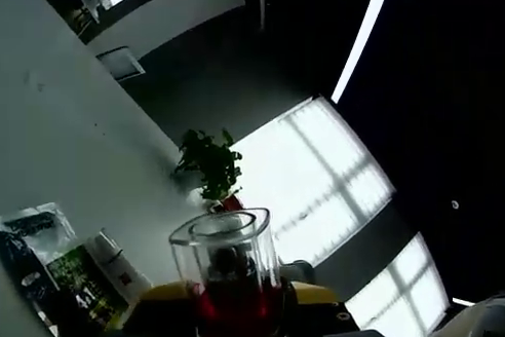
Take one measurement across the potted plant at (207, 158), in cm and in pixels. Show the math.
Real span ≈ 32.7 cm
Opposite edges: (207, 199), (208, 135)
Apparent span = √((208 - 207)² + (199 - 135)²) = 64 px
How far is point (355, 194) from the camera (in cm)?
248.2
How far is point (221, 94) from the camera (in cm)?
271.9
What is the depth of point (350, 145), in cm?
260.3
